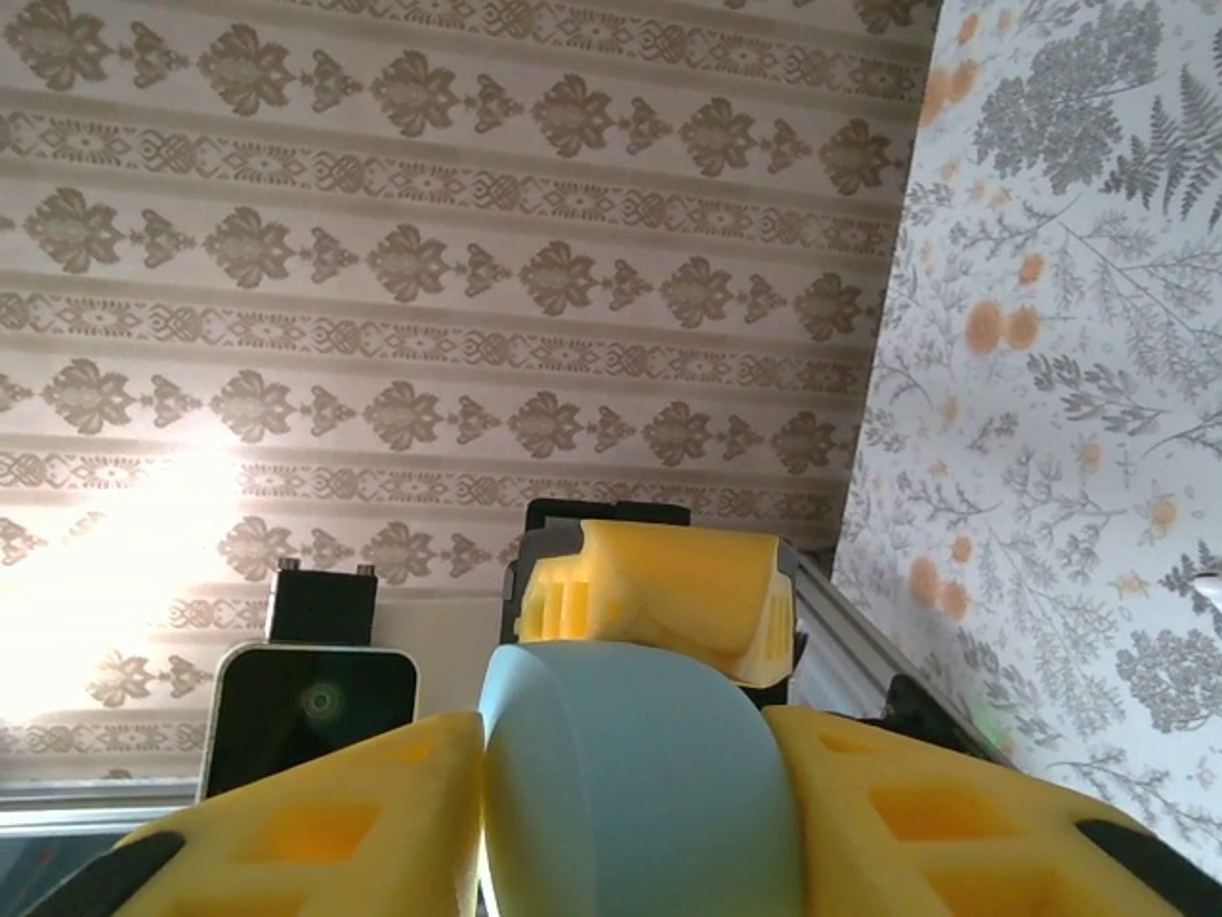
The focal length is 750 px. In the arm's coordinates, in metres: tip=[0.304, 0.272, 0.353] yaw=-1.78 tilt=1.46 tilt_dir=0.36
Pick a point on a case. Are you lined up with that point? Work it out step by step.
Case: pixel (631, 784)
Spot straight below the gripper: right of the image
Error right in the image: about 0.021 m, ignoring height (the point only appears left of the landing spot because of the viewpoint)
Error up in the image: about -0.008 m
Image right, in the arm's axes = (cos(yaw), sin(yaw)) = (cos(-1.78), sin(-1.78)) = (-0.208, -0.978)
Image up, in the arm's axes = (-sin(yaw), cos(yaw)) = (0.978, -0.208)
Move = error right * image right + error up * image up = 0.021 * (-0.208, -0.978) + (-0.008) * (0.978, -0.208) = (-0.012, -0.019) m
Goal = tip + move = (0.304, 0.272) + (-0.012, -0.019) = (0.292, 0.253) m
Length of the move = sqrt((-0.012)^2 + (-0.019)^2) = 0.022 m
Lined up (within 0.02 m)? 0.022 >= 0.02, so no
